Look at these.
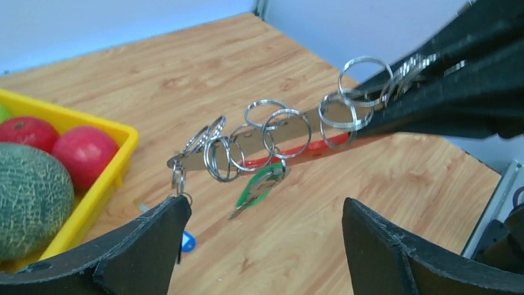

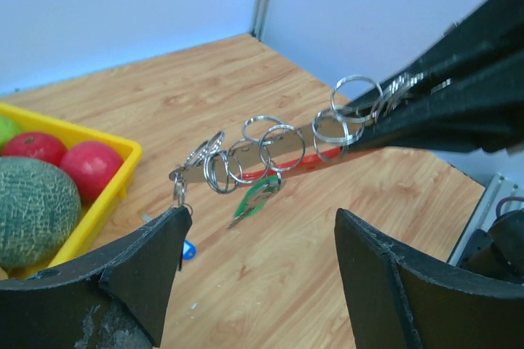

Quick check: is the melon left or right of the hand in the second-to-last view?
Left.
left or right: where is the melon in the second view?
Left.
